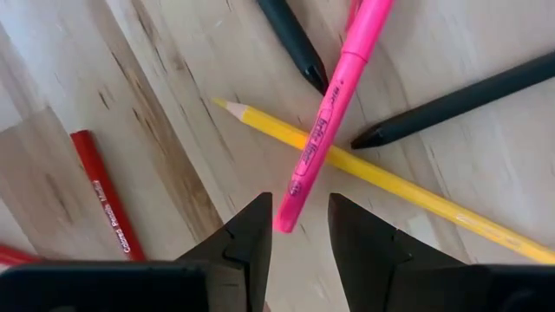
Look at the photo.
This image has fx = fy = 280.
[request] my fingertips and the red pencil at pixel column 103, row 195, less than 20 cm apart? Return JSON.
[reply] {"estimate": true}
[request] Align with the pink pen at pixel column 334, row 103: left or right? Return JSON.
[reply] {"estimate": "right"}
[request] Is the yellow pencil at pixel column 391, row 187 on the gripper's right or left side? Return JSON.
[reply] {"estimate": "right"}
